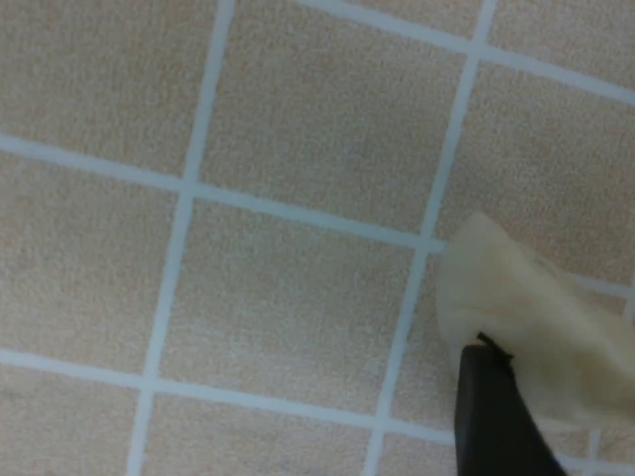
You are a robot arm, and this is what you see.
Estimate depth: point 319,420.
Answer:
approx. 0.125 meters
So how far away from us is point 0,355 in this picture?
Answer:
approx. 0.118 meters
Give me the range from the camera to point 522,49.
Answer:
approx. 0.117 meters
What distance separates point 319,420 from point 0,355?
Answer:
approx. 0.062 meters
distance point 370,287 and point 244,309
Answer:
approx. 0.026 meters
Give me the depth of point 34,28.
Answer:
approx. 0.110 meters
